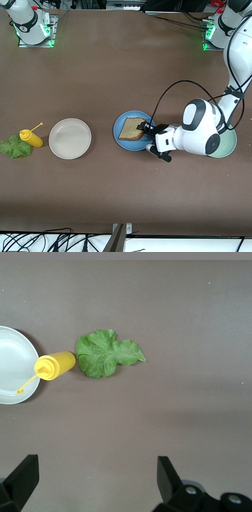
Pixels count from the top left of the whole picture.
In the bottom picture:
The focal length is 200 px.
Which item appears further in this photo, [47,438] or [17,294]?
[47,438]

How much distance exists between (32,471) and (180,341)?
44.0cm

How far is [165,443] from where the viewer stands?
1.818 feet

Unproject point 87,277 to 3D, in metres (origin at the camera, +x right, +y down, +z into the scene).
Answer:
(-0.091, -0.251, 0.464)

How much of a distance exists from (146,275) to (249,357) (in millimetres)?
309

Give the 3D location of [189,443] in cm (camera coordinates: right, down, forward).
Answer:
(16.8, 15.2, 55.2)

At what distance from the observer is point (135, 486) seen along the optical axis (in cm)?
58.8

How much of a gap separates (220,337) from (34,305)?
0.450 meters

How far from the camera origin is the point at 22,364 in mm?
506

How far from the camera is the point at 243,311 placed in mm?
477

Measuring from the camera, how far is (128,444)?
557 mm

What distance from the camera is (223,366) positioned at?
0.505 m

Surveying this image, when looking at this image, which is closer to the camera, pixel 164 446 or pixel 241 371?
pixel 241 371

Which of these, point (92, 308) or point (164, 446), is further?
point (164, 446)

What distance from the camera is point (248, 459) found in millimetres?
560

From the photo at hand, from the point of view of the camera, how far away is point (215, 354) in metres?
0.499

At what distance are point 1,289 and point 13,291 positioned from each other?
0.032m
